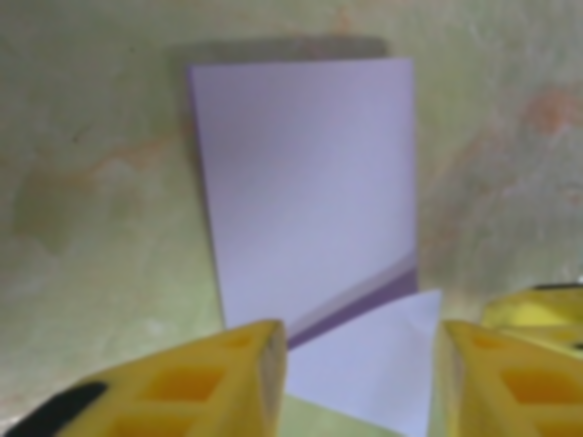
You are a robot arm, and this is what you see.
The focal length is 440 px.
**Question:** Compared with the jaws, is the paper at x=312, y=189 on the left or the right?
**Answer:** left

